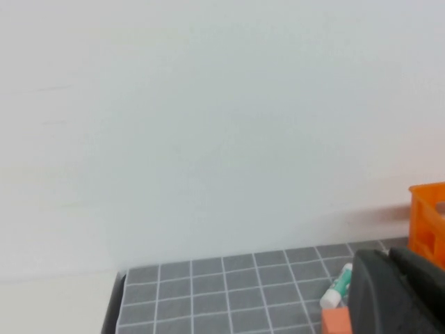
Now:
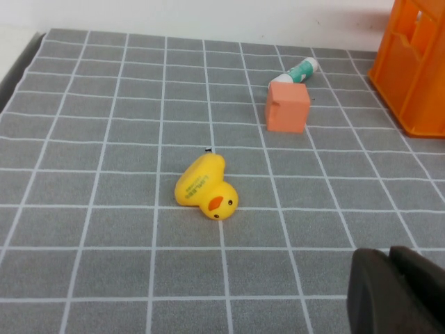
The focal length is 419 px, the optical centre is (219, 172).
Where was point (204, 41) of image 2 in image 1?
[254, 254]
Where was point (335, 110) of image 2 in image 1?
hidden
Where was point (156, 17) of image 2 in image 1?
[211, 244]
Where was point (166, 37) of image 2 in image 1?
[222, 258]
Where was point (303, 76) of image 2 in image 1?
[347, 285]
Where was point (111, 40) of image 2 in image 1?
[178, 271]
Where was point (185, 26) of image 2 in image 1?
[236, 246]
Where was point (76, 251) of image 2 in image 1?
out of view
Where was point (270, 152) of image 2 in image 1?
out of view
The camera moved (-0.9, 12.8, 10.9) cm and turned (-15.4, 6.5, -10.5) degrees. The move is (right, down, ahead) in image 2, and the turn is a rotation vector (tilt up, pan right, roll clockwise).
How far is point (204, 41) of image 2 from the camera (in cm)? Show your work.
Match in image 1: (254, 254)
Lens distortion: small
Without the rotation = (254, 254) rotated by (15.4, -6.5, 10.5) degrees = (201, 141)
Parallax in y = 141 − 41 = 100 px
Pixels from centre = 141 − 172 = -31 px
Depth = (focal length × move down − pixels from centre × move ahead) / parallax = (419 × 12.8 − (-31) × 10.9) / 100 = (5363.2 − (-337.9)) / 100 = 5701.1 / 100 = 57.0 cm
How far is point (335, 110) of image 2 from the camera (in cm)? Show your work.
Match in image 1: hidden, so can't triangulate
Estimated depth ≈ 46.1 cm
